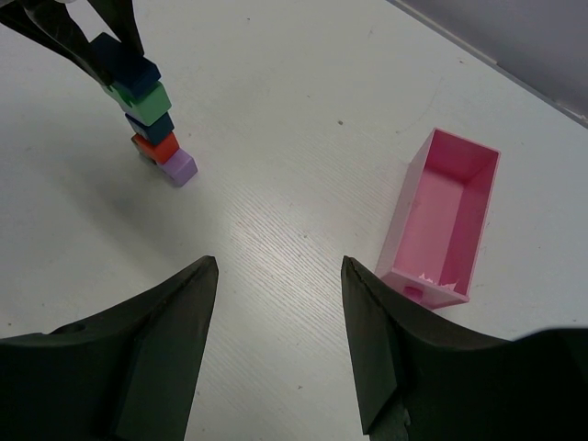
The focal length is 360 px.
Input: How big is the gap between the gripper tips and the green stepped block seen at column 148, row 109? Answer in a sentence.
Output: The green stepped block seen at column 148, row 109 is 22.8 centimetres away.
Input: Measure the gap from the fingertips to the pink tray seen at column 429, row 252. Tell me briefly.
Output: My estimate: 30.2 centimetres.
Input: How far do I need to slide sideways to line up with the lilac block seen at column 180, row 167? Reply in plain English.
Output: Roughly 12.0 centimetres left for the lilac block seen at column 180, row 167.
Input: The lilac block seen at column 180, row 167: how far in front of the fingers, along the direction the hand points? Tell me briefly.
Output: Around 21.5 centimetres to go.
